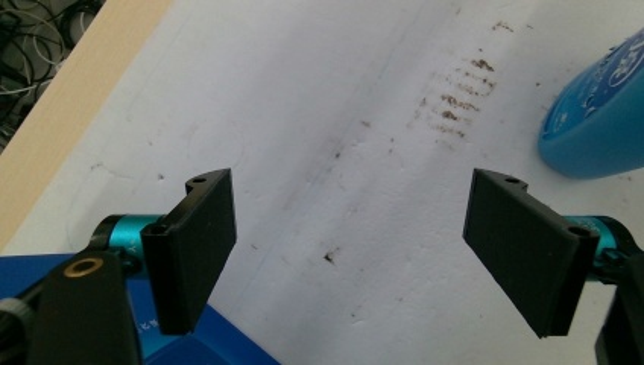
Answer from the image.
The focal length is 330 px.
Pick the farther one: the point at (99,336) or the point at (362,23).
The point at (362,23), by depth.
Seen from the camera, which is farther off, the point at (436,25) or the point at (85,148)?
I'd go with the point at (85,148).
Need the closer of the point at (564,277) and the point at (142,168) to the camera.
The point at (564,277), by the look of it.
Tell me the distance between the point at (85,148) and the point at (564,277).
Estimated: 353 mm.
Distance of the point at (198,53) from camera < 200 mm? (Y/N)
N
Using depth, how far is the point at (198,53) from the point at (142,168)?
approx 111 mm
